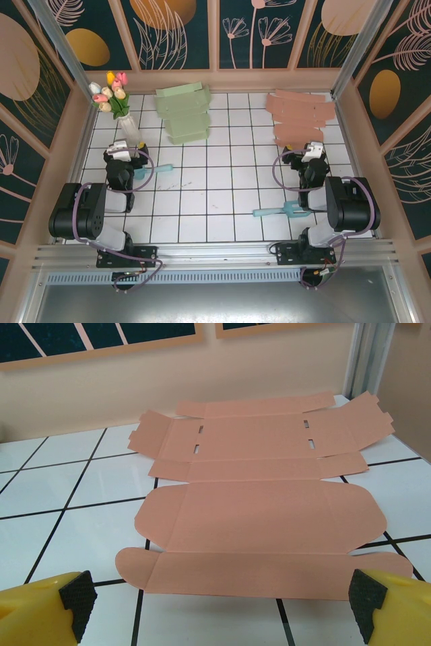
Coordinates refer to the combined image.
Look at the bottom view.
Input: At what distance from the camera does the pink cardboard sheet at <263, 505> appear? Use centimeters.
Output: 25.6
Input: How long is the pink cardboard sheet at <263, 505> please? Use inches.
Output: 8.7
